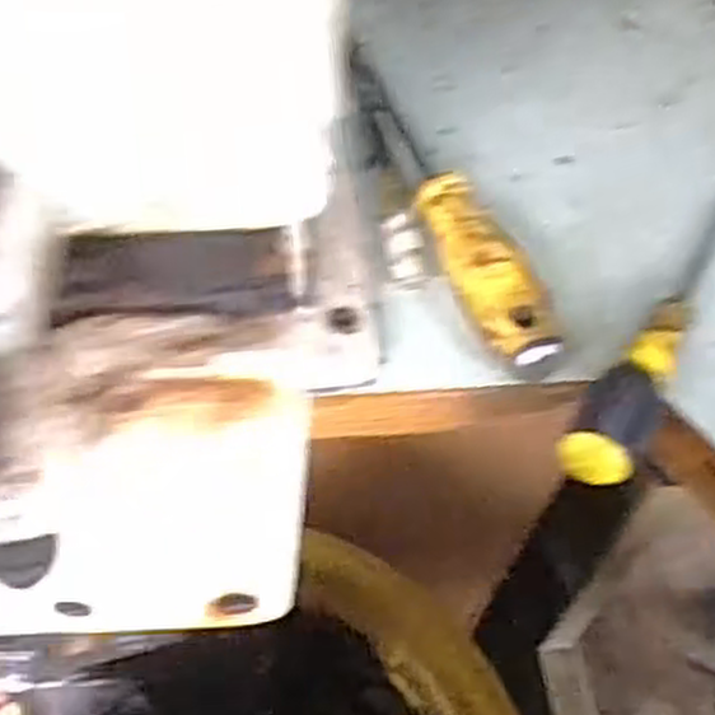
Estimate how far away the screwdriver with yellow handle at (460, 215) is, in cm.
50.1
